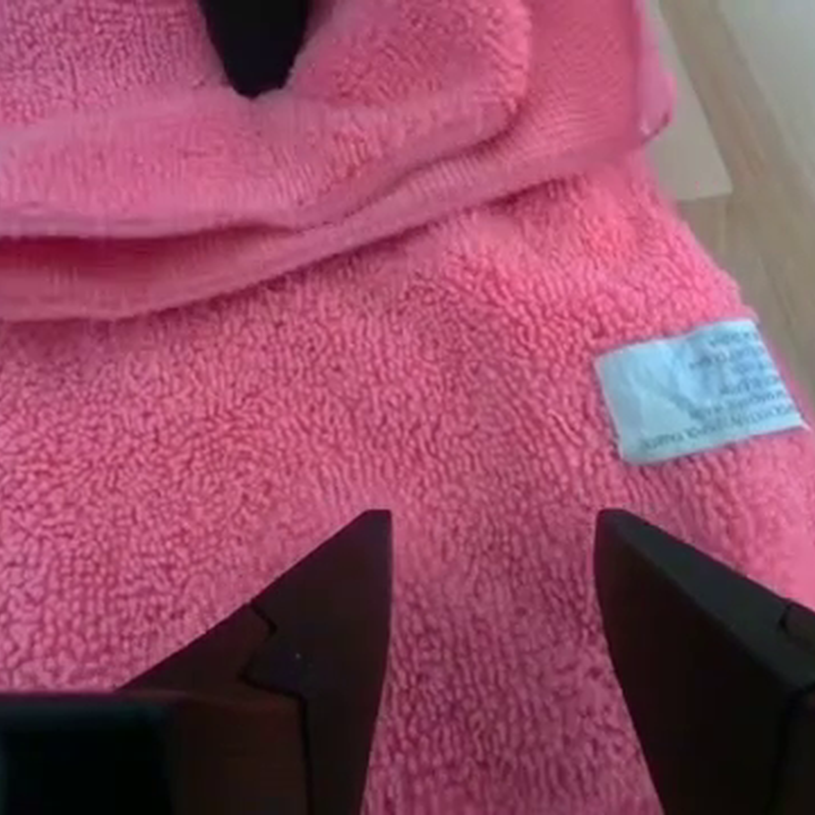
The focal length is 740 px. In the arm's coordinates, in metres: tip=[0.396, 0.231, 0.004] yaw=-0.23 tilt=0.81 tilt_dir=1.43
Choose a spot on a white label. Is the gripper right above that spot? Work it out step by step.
White label: at (698, 385)
Spot straight below the gripper: (509, 544)
Error right in the picture ≈ 0.030 m
Error up in the picture ≈ 0.024 m
Picture right, in the arm's axes = (cos(yaw), sin(yaw)) = (cos(-0.23), sin(-0.23)) = (0.974, -0.228)
Picture up, in the arm's axes = (-sin(yaw), cos(yaw)) = (0.228, 0.974)
Move = error right × picture right + error up × picture up = 0.030 × (0.974, -0.228) + 0.024 × (0.228, 0.974) = (0.035, 0.017) m
Goal = tip + move = (0.396, 0.231) + (0.035, 0.017) = (0.431, 0.248) m
Length of the move = √(0.035² + 0.017²) = 0.039 m
Lined up (within 0.02 m)? 0.039 ≥ 0.02, so no
